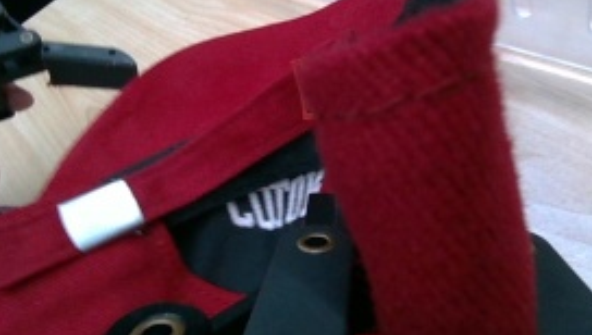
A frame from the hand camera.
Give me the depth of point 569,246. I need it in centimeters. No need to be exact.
19 cm
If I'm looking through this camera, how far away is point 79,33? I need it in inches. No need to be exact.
17 in
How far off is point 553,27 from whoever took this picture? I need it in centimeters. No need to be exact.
22 cm
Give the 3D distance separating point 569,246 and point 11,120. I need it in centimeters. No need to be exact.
40 cm
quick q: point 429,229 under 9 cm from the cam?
Yes
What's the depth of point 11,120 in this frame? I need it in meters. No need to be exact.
0.39 m
